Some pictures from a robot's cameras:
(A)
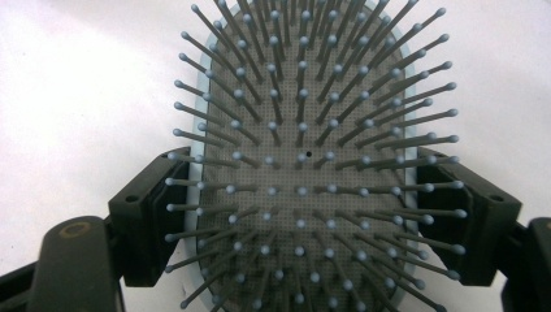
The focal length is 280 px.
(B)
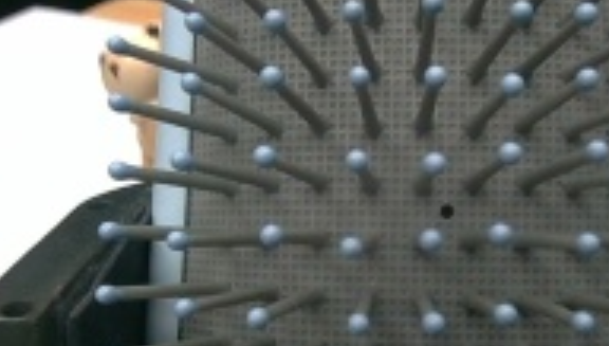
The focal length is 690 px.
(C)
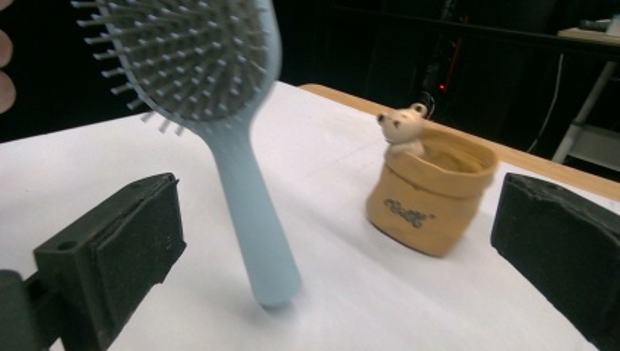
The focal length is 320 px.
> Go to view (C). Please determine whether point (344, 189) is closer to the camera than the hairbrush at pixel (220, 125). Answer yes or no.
No.
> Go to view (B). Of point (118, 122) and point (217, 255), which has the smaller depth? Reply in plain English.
When point (118, 122) and point (217, 255) are compared by distance to the camera, the closer is point (217, 255).
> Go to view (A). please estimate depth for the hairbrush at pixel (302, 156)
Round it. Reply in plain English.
Judging by eye, the hairbrush at pixel (302, 156) is 8 cm from the camera.
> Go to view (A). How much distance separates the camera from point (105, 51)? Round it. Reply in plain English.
The estimated depth of point (105, 51) from the camera is 11 cm.
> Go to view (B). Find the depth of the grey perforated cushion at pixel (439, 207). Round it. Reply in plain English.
In camera coordinates, the grey perforated cushion at pixel (439, 207) has a depth of 8 cm.
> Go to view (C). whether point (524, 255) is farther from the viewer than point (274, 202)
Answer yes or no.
No.
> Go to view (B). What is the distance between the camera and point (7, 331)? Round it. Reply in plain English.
Point (7, 331) sits 7 cm from the camera.
